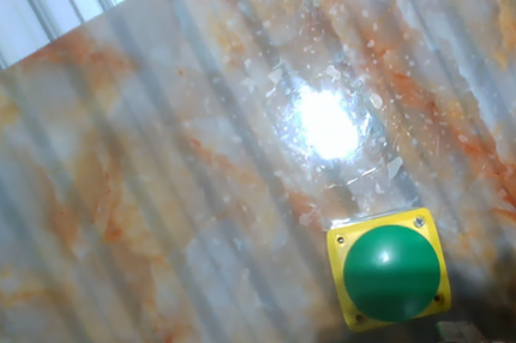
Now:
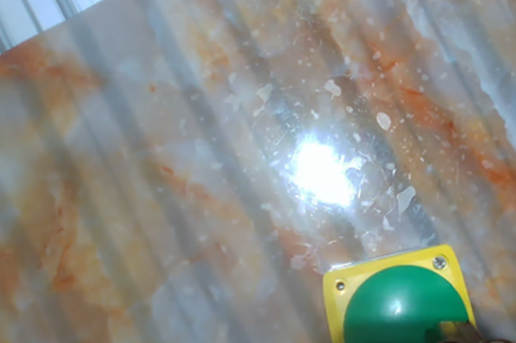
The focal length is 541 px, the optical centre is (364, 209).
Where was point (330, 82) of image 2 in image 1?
[331, 67]
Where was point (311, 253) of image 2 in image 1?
[316, 212]
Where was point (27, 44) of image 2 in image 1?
[71, 34]
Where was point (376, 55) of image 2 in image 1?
[370, 44]
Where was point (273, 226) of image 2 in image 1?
[284, 189]
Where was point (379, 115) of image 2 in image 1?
[373, 96]
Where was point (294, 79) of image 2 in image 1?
[300, 65]
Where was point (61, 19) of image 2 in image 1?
[100, 11]
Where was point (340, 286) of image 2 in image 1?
[340, 240]
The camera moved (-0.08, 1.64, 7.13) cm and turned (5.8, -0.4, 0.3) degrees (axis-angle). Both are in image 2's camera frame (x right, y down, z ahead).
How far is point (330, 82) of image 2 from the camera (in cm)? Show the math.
Match in image 1: (331, 67)
Lens distortion: small
Without the rotation = (331, 67) rotated by (-5.8, 0.4, -0.3) degrees = (335, 124)
Parallax in y = 124 - 82 = 42 px
Pixels from centre = 124 - 209 = -85 px
Depth = (focal length * move down - pixels from centre * move ahead) / parallax = (541 * 1.64 - (-85) * 7.13) / 42 = (887.24 - (-606.05)) / 42 = 1493.29 / 42 = 35.6 cm
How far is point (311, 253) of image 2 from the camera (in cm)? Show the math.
Match in image 1: (316, 212)
Lens distortion: small
Without the rotation = (316, 212) rotated by (-5.8, 0.4, -0.3) degrees = (320, 267)
Parallax in y = 267 - 253 = 14 px
Pixels from centre = 267 - 209 = 58 px
Depth = (focal length * move down - pixels from centre * move ahead) / parallax = (541 * 1.64 - 58 * 7.13) / 14 = (887.24 - 413.54) / 14 = 473.7 / 14 = 33.8 cm
